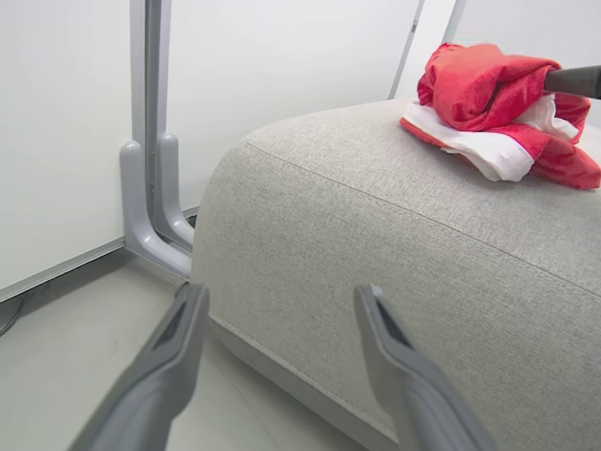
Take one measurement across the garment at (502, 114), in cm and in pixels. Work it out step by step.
Real size ≈ 16.0 cm
Opposite edges: (418, 93), (579, 135)
Size in pixels = √((579 - 418)² + (135 - 93)²) = 166 px
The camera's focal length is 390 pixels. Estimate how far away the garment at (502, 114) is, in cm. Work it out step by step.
Depth = focal length · real size / size in pixels = 390 · 16.0 / 166 = 37.6 cm
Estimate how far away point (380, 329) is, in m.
0.09
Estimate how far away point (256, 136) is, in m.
0.43
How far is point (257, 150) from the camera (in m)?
0.41
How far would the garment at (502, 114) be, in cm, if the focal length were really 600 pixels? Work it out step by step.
Depth = focal length · real size / size in pixels = 600 · 16.0 / 166 = 57.8 cm
